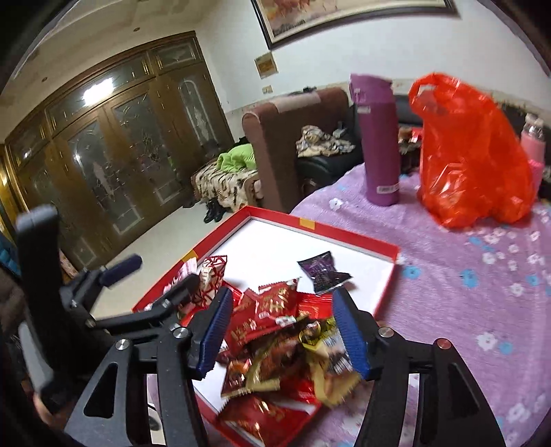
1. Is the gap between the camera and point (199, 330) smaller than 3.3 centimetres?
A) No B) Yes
A) No
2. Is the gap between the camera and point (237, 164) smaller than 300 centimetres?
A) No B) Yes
B) Yes
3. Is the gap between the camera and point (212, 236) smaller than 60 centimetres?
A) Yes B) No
A) Yes
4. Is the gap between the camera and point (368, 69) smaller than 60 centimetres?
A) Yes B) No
B) No
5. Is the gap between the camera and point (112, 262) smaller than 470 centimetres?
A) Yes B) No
A) Yes
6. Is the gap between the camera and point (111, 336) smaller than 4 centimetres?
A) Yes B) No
B) No
